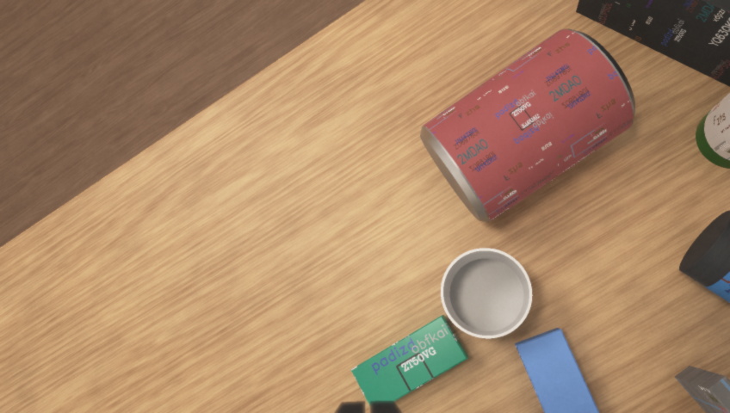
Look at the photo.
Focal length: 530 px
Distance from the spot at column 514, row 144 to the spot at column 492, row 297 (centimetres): 10.7
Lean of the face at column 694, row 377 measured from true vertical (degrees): 0
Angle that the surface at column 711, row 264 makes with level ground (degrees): 41
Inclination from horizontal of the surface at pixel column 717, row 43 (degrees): 90
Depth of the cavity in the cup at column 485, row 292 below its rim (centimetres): 4.5
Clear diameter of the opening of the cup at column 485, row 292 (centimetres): 4.9
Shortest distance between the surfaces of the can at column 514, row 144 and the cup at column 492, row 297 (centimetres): 1.8
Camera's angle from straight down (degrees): 17
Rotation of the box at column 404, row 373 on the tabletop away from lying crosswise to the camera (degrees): 30
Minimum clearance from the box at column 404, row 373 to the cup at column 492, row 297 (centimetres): 0.6
